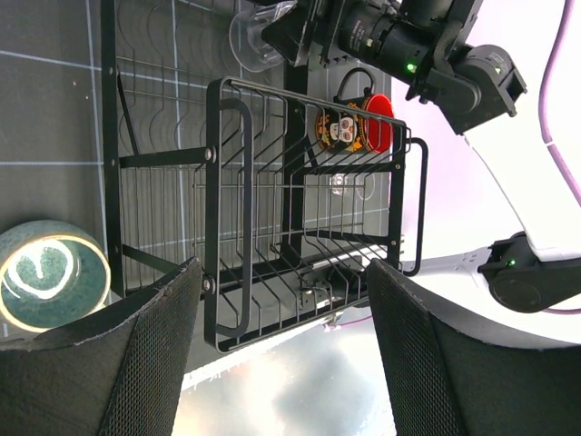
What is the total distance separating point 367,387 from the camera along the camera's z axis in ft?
2.993

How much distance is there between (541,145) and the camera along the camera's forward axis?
1.177ft

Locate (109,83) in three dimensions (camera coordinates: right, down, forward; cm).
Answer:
(-19.6, -14.7, 37.9)

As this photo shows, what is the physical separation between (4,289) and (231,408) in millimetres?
393

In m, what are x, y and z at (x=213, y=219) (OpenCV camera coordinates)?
(-0.056, 0.000, 0.258)

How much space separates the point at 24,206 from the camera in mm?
373

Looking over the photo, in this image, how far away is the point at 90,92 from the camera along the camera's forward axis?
407mm

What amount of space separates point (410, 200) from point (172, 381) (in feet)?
2.952

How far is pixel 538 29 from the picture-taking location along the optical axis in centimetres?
70.1

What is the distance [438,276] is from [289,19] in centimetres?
40.2

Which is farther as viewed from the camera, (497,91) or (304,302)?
(304,302)

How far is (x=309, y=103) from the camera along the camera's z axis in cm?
30.5

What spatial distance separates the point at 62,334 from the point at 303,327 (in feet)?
2.195

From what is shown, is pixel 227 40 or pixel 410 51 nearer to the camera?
pixel 410 51

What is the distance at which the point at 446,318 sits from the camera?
0.083 metres

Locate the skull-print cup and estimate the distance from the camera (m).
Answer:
[354, 127], 0.619 m

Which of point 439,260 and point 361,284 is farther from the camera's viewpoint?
point 361,284

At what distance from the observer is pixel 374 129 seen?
623mm
